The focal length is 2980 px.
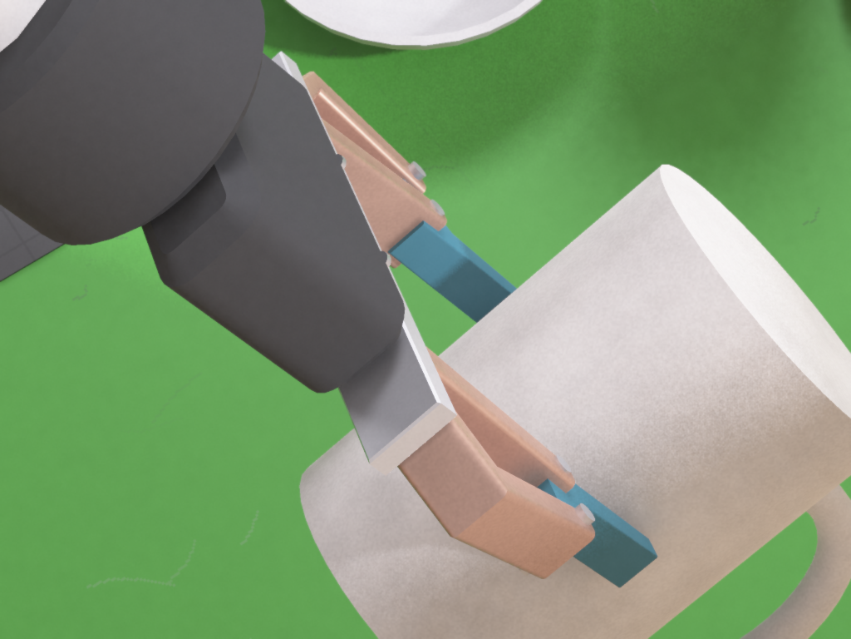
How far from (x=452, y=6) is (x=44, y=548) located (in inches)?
8.13

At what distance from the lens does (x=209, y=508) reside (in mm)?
857

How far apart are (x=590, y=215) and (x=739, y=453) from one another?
0.266 metres

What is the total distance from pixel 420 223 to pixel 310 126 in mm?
63

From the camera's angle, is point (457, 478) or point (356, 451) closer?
point (457, 478)

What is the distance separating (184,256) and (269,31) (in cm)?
36.7

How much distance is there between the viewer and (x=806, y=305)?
2.259 feet

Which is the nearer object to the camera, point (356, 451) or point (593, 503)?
point (593, 503)

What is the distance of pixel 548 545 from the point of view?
59.0 cm

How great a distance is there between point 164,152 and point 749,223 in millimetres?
371

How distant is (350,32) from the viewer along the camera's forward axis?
0.874 meters

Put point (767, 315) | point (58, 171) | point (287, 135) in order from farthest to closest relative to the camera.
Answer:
1. point (767, 315)
2. point (287, 135)
3. point (58, 171)

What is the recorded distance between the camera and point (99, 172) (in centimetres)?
54.6

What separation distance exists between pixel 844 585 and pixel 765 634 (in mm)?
22

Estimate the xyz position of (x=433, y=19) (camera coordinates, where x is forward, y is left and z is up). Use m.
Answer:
(0.904, -0.002, 0.091)

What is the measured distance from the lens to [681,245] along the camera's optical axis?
63.1cm

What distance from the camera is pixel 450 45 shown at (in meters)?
0.879

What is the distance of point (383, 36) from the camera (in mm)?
874

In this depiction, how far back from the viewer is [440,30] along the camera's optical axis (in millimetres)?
897

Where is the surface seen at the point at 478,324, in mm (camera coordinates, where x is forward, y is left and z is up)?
(669, -12, -1)

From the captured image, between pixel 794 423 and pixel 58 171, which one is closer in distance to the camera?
pixel 58 171

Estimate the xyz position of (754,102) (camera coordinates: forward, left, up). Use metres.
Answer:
(0.903, -0.100, 0.066)

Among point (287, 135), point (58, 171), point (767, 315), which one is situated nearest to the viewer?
point (58, 171)
